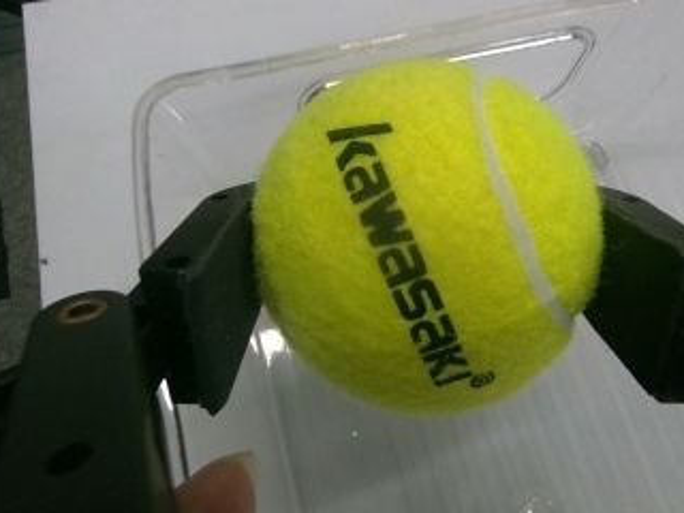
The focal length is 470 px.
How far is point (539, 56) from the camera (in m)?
0.206
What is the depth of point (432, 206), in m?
0.074
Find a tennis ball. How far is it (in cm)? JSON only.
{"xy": [428, 229], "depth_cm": 7.5}
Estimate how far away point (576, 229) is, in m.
0.082
